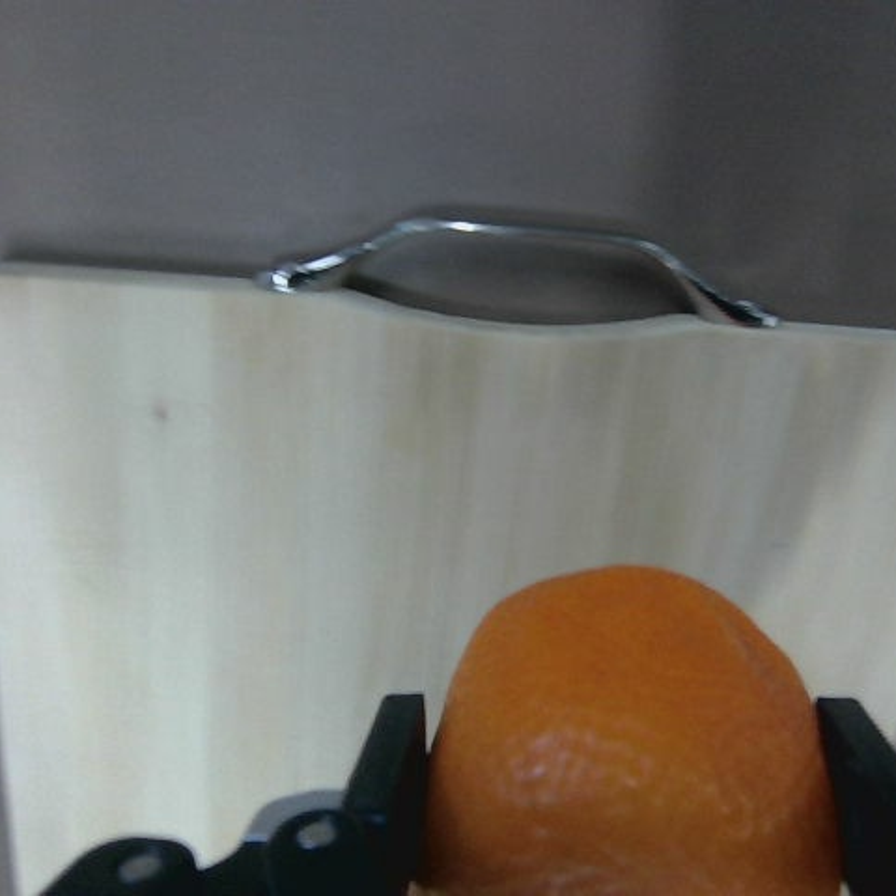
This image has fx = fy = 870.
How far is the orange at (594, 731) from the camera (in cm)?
14.5
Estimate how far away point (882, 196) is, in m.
0.203
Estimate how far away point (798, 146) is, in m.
0.199
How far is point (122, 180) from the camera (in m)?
0.195
